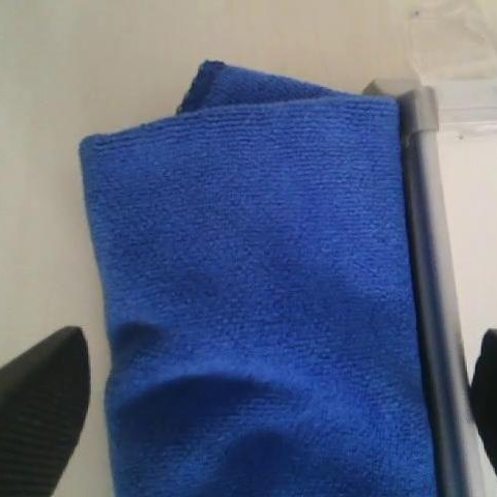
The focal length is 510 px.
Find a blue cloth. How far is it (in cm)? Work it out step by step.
Position in the image: (247, 211)
Edge pixels: (106, 300), (409, 270)
Apparent size = sqrt((409 - 106)^2 + (300 - 270)^2) = 304 px
True size ≈ 7.2 cm
Depth = focal length * true size / apparent size = 510 * 7.2 / 304 = 12.1 cm
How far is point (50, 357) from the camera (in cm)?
9.8
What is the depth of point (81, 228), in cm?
14.2
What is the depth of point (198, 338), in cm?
11.3
